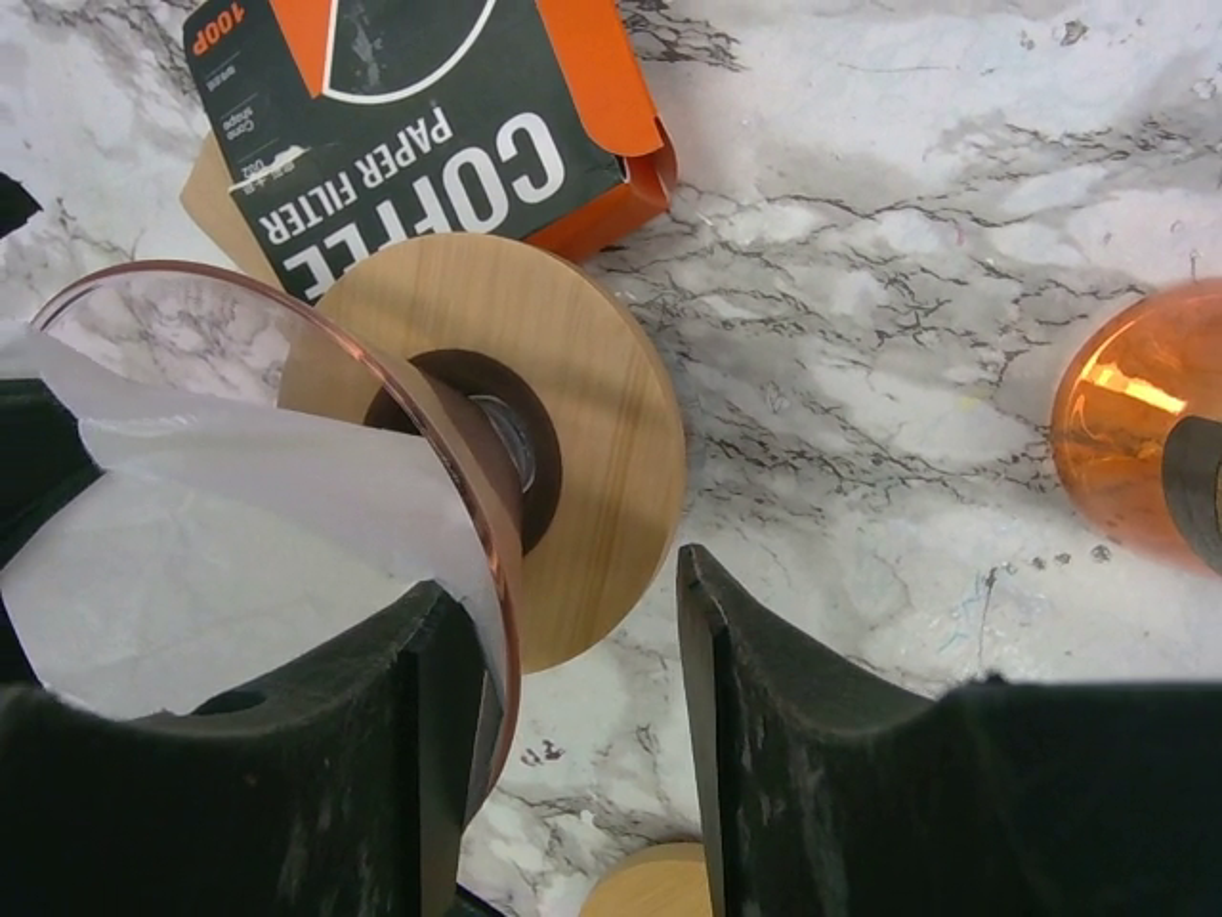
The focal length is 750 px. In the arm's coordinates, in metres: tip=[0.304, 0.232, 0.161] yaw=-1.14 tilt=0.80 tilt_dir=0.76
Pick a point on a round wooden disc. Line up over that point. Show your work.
Round wooden disc: pixel (493, 297)
Spot straight below the gripper: (644, 524)
Gap right in the image ≈ -0.038 m
Gap up in the image ≈ 0.057 m
Image right, in the arm's axes = (cos(yaw), sin(yaw)) = (cos(-1.14), sin(-1.14)) = (0.418, -0.909)
Image up, in the arm's axes = (-sin(yaw), cos(yaw)) = (0.909, 0.418)
Move = gap right × image right + gap up × image up = -0.038 × (0.418, -0.909) + 0.057 × (0.909, 0.418) = (0.036, 0.058) m
Goal = tip + move = (0.304, 0.232) + (0.036, 0.058) = (0.340, 0.290) m
Length of the move = √(0.036² + 0.058²) = 0.068 m
Lined up before the move (within 0.02 m)? 0.068 ≥ 0.02, so no
